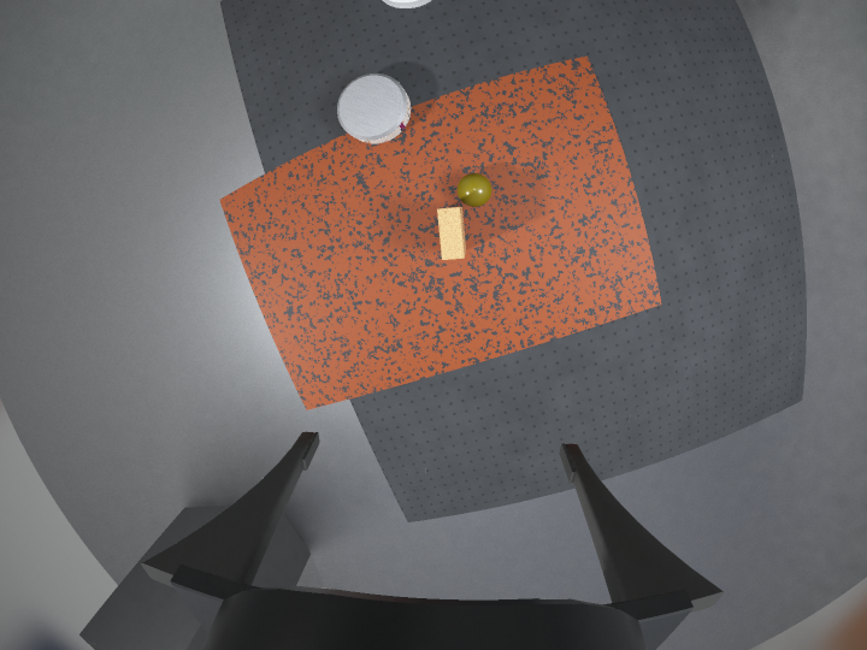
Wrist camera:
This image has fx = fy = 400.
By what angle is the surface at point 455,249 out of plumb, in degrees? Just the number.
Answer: 90
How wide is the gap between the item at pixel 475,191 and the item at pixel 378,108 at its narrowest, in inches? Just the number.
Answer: 4
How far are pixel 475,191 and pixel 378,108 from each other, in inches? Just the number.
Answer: 6
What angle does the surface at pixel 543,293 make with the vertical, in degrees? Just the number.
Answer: 90
